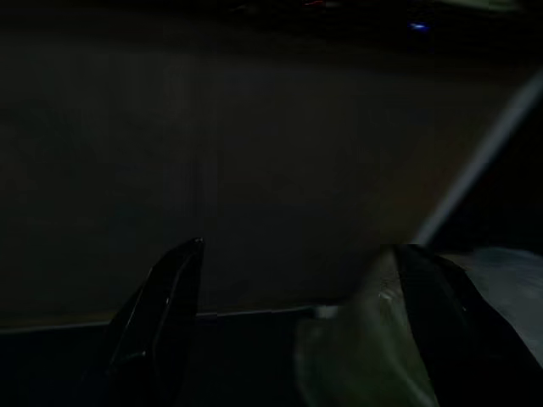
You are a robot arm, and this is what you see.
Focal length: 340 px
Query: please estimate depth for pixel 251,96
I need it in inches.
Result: 19.9 in, roughly.
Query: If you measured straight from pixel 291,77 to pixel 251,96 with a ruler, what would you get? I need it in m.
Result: Roughly 0.064 m.
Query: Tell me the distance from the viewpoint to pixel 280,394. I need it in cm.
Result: Pixel 280,394 sits about 86.6 cm away.
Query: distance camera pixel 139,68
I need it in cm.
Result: Close to 45.4 cm.
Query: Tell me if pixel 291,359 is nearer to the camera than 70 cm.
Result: No.
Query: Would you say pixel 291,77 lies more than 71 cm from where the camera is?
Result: No.
